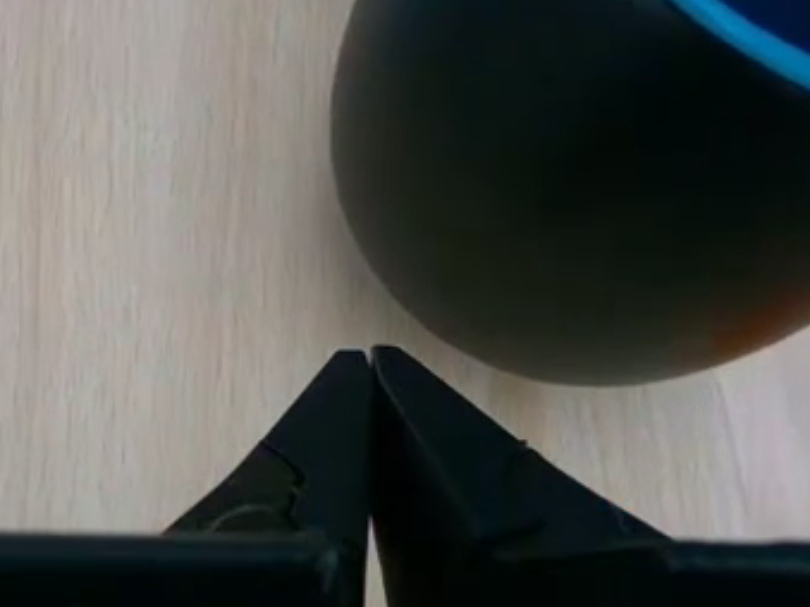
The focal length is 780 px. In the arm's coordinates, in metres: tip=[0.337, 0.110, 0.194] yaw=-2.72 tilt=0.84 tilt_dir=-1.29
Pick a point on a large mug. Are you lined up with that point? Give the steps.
Large mug: at (696, 70)
Where the gripper would land, going straight down: (241, 543)
Gap right in the picture: about 0.033 m
Gap up in the picture: about 0.029 m
Picture right, in the arm's axes = (cos(yaw), sin(yaw)) = (cos(-2.72), sin(-2.72)) = (-0.912, -0.409)
Picture up, in the arm's axes = (-sin(yaw), cos(yaw)) = (0.409, -0.912)
Move = gap right * picture right + gap up * picture up = 0.033 * (-0.912, -0.409) + 0.029 * (0.409, -0.912) = (-0.018, -0.040) m
New position = tip + move = (0.337, 0.110) + (-0.018, -0.040) = (0.319, 0.070) m
Distance to move = sqrt((-0.018)^2 + (-0.040)^2) = 0.044 m
Lined up (within 0.02 m)? 0.044 >= 0.02, so no
